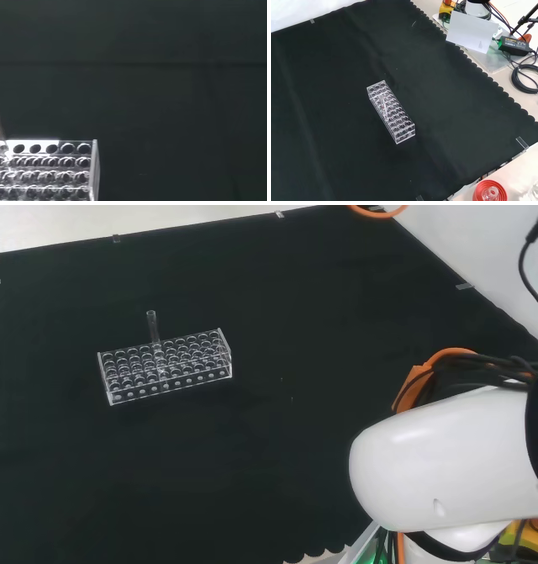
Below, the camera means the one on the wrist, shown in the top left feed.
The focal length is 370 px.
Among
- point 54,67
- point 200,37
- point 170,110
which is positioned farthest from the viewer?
point 200,37

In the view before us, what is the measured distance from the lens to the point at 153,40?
0.841 metres

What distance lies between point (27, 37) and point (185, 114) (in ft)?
1.365

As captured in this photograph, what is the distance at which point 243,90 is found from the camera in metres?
0.724

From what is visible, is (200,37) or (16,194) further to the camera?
(200,37)

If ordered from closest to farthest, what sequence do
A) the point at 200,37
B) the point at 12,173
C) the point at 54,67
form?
the point at 12,173
the point at 54,67
the point at 200,37

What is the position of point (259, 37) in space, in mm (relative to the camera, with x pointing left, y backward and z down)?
(-286, -852, -145)

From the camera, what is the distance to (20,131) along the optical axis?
642mm

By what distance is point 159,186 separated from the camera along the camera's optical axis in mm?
570

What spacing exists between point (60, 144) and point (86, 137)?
0.331 feet

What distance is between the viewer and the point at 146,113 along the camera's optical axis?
678 millimetres

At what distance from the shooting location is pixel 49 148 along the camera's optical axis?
536mm

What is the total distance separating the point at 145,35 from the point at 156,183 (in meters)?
0.393

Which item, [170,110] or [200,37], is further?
[200,37]

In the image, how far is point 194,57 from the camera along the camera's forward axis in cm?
79.7

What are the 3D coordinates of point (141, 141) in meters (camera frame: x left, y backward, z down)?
(-0.014, -0.631, 0.069)

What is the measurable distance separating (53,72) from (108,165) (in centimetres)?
26.2

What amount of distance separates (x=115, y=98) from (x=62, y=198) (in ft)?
0.757

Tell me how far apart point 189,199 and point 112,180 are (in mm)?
119

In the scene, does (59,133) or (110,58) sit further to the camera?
(110,58)

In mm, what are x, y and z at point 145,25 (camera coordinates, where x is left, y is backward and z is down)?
(-30, -885, -182)

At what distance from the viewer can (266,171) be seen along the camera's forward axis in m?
0.593

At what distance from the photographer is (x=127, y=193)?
559mm
